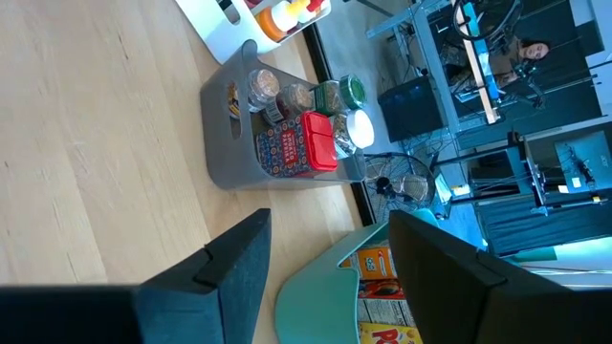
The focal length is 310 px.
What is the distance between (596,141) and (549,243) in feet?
6.67

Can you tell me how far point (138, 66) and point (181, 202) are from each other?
0.440 ft

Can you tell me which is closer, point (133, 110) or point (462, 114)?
point (133, 110)

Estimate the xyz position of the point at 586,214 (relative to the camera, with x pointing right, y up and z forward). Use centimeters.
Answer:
(328.9, -51.8, 358.9)

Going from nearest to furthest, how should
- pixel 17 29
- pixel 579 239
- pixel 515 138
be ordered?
1. pixel 17 29
2. pixel 515 138
3. pixel 579 239

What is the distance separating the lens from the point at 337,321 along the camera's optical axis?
0.27 meters

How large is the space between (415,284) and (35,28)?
1.022 ft

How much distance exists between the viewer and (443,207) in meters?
3.17

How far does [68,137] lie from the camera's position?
234 millimetres

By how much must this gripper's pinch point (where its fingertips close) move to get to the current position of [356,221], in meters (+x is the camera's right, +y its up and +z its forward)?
(0.076, -0.067, 0.413)

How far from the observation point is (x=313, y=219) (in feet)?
1.43

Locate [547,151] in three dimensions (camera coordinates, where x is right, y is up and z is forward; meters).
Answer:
(2.247, 0.173, 2.846)

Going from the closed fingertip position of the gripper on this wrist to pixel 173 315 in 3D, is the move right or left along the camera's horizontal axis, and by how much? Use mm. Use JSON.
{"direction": "left", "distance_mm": 28}

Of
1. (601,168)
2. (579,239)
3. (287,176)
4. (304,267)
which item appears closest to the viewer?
(287,176)

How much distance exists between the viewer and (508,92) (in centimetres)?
301.9

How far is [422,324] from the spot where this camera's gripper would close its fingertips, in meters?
0.04

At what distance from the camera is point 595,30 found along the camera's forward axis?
3.01 m

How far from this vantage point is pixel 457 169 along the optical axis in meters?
3.38

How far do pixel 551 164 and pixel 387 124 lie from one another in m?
1.54

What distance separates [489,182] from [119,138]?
3.67m

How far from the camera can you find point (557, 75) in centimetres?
320.0

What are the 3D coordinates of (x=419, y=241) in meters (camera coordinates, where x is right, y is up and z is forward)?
(0.031, -0.019, 0.083)

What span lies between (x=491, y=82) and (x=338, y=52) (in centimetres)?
139.5

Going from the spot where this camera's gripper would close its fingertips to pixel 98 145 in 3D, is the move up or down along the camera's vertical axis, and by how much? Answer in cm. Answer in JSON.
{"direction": "up", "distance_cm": 3.8}

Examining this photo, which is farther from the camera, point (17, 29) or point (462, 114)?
point (462, 114)

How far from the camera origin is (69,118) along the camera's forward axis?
9.35 inches

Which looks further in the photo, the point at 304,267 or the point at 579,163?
the point at 579,163
